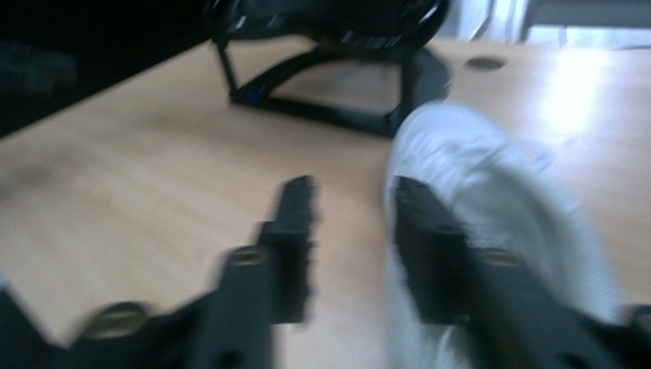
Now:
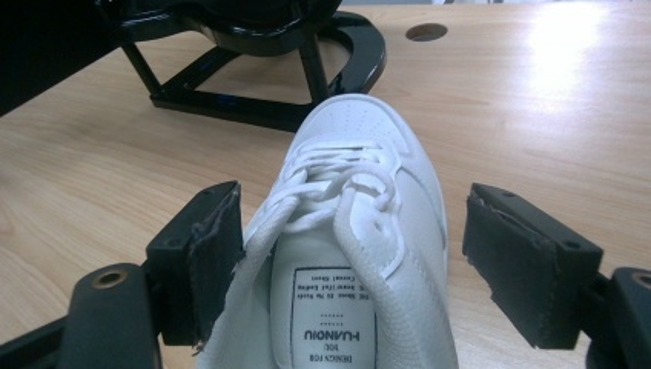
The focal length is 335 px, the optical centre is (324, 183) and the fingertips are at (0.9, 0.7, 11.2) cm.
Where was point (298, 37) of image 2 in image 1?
[400, 50]
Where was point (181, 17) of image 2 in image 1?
[291, 21]
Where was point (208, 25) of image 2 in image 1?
[320, 30]
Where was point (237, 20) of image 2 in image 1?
[349, 28]
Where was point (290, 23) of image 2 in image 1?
[398, 37]
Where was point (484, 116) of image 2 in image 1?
[551, 135]
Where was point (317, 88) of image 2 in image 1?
[408, 96]
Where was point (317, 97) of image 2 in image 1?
[406, 104]
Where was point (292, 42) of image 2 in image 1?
[395, 53]
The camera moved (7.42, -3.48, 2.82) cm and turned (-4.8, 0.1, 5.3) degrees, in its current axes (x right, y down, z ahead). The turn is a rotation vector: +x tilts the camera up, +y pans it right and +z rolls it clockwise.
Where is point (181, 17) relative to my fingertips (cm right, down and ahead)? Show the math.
Same point in image 1: (291, 21)
Lens distortion: small
Without the rotation = (291, 21) rotated by (4.8, -0.1, -5.3) degrees = (272, -11)
Shift in x = 272 - 181 = 91 px
Pixels from centre = 272 - 324 = -52 px
Depth = (focal length × move right - pixels from centre × move ahead) / shift = (335 × 7.42 - (-52) × 2.82) / 91 = (2485.7 - (-146.64)) / 91 = 2632.34 / 91 = 28.9 cm
Right of the camera ≈ -12.5 cm
Down from the camera ≈ -14.4 cm
Offset = (right, down, depth) - fingertips = (-12.5, -14.4, 28.9) - (0.9, 0.7, 11.2) = (-13.4, -15.1, 17.7) cm
Between the fingers? no
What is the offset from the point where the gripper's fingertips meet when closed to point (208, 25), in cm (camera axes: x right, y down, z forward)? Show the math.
Same point in image 1: (320, 30)
Lens distortion: small
Without the rotation = (320, 30) rotated by (4.8, -0.1, -5.3) degrees = (303, -4)
Shift in x = 303 - 208 = 95 px
Pixels from centre = 303 - 324 = -21 px
Depth = (focal length × move right - pixels from centre × move ahead) / shift = (335 × 7.42 - (-21) × 2.82) / 95 = (2485.7 - (-59.22)) / 95 = 2544.92 / 95 = 26.8 cm
Right of the camera ≈ -9.4 cm
Down from the camera ≈ -12.8 cm
Offset = (right, down, depth) - fingertips = (-9.4, -12.8, 26.8) - (0.9, 0.7, 11.2) = (-10.3, -13.5, 15.6) cm
Between the fingers? no
